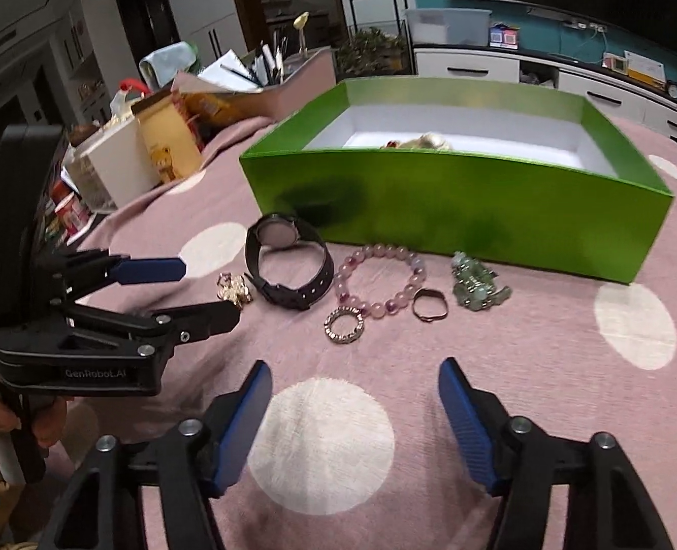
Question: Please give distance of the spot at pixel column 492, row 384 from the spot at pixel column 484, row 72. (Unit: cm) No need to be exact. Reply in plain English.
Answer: approx 186 centimetres

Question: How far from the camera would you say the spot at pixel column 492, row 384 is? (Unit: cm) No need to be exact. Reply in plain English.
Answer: Depth: 13 centimetres.

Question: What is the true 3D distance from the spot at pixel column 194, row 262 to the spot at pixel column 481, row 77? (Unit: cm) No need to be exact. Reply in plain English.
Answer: Somewhere around 183 centimetres.

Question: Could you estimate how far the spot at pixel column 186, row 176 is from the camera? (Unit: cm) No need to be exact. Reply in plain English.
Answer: About 39 centimetres.

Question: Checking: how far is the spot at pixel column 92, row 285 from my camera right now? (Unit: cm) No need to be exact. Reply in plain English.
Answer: Around 15 centimetres.

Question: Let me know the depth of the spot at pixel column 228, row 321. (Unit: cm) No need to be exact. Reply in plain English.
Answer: About 16 centimetres from the camera.

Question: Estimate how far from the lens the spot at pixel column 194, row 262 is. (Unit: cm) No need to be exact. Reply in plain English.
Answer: Maybe 25 centimetres.

